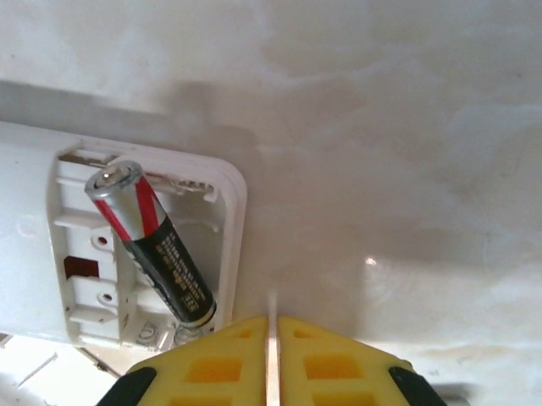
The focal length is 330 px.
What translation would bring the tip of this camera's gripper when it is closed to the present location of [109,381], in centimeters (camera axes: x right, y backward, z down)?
(-5.4, -1.6, 2.3)

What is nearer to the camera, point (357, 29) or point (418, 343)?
point (357, 29)

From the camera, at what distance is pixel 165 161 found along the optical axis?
0.229ft

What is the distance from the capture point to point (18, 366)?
11.1 cm

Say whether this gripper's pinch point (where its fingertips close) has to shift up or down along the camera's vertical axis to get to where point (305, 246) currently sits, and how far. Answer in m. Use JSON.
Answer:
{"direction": "up", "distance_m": 0.025}

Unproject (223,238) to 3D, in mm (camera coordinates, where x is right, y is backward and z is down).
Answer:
(-11, -77, 7)

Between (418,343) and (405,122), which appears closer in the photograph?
(405,122)

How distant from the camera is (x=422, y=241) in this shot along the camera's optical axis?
3.10 inches

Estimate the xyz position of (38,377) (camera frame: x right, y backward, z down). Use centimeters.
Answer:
(-7.9, -11.2, 5.8)

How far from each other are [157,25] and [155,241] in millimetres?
42

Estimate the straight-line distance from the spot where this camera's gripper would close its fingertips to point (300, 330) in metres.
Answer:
0.01

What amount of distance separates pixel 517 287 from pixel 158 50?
0.10m

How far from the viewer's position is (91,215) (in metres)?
0.07

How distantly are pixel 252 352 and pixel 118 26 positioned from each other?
0.07m

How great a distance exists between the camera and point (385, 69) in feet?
0.21

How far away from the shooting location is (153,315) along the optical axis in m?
0.09

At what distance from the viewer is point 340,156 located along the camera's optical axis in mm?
72

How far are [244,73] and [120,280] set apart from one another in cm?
5.2

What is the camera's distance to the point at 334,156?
0.237 ft

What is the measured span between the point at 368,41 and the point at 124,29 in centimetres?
4.8

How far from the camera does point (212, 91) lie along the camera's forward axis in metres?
0.07

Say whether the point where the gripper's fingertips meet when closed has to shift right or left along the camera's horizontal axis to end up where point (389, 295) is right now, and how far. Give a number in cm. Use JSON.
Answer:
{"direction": "right", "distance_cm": 3.0}

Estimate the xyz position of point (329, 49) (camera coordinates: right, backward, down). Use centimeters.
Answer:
(1.1, -6.4, -3.0)
